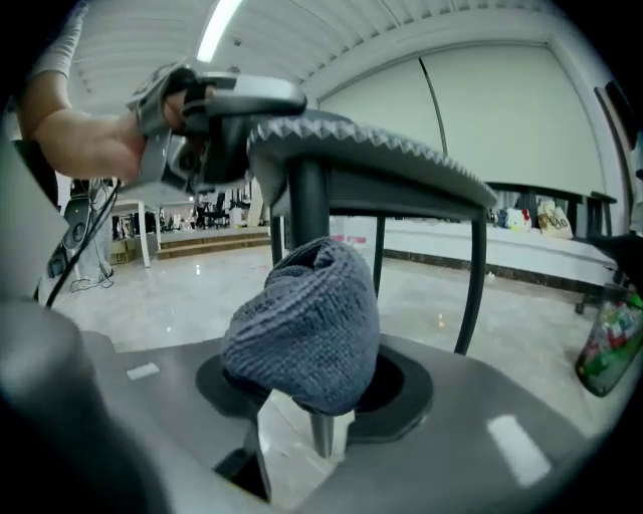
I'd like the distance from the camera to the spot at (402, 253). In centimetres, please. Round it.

Around 139 cm.

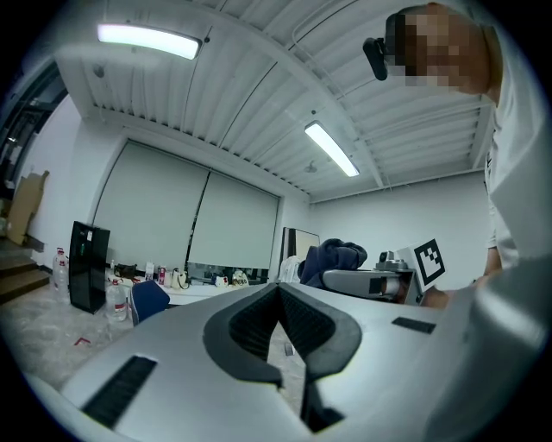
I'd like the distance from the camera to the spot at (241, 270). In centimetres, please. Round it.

Around 264 cm.

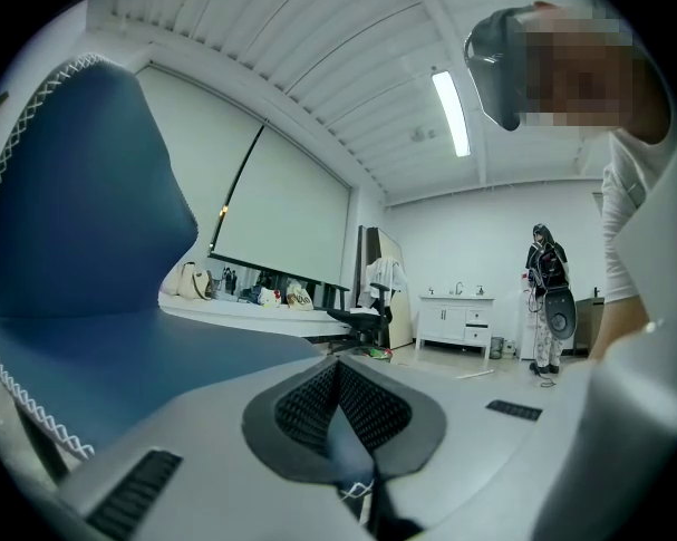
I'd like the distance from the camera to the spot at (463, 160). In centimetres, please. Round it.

Around 209 cm.

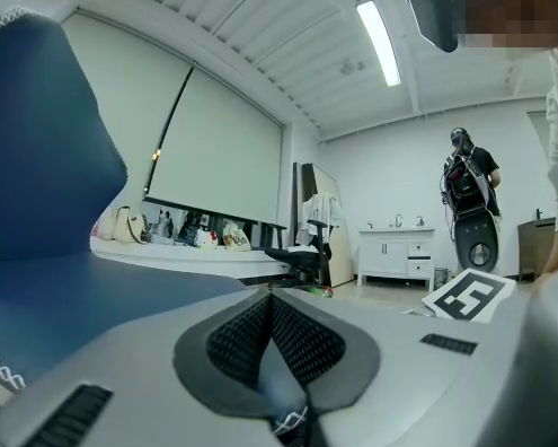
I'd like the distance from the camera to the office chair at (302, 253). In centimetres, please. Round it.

Around 152 cm.

